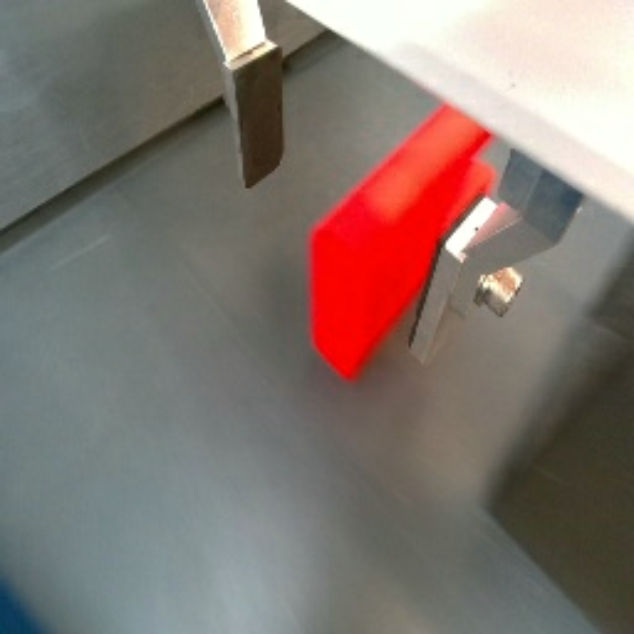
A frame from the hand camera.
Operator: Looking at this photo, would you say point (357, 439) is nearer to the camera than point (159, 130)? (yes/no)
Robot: Yes.
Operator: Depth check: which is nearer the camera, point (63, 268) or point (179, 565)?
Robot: point (179, 565)
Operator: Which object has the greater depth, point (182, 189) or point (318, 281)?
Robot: point (182, 189)
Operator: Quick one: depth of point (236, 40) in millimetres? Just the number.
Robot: 120
